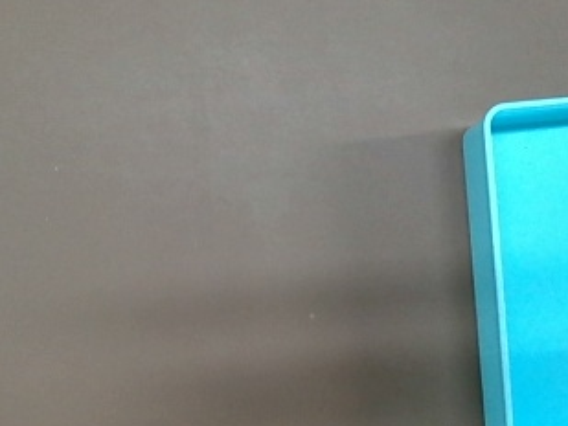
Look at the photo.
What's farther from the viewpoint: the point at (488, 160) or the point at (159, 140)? The point at (159, 140)
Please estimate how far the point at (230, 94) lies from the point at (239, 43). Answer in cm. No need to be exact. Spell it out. Four centimetres
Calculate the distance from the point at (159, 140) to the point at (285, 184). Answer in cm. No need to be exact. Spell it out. Eleven centimetres
